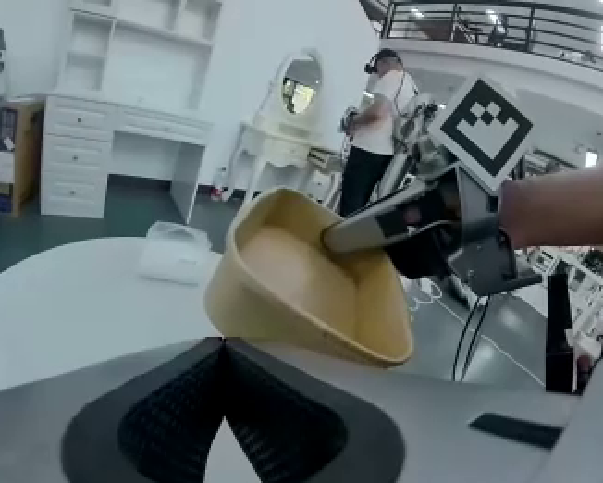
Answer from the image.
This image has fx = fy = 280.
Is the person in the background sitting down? No, the person is standing.
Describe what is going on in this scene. A yellowish, open container is held up near a round white table by a gripper-like device with a black-and-white square marker on it, and a bare arm reaches in from the right. Behind it, a person in a white top, dark trousers and a cap stands near a white vanity with a mirror. A white desk with drawers and shelves is against the wall on the left.
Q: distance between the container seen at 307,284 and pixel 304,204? roughly 8 centimeters
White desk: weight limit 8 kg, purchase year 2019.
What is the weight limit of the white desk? 8 kg
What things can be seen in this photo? There is a yellowish container, a round white table, a clear plastic item, dark gripper fingers, a device with a square marker, an arm, a white desk with drawers, a vanity with a mirror, a standing person, cables and an upper railing.
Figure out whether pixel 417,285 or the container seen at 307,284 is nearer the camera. the container seen at 307,284
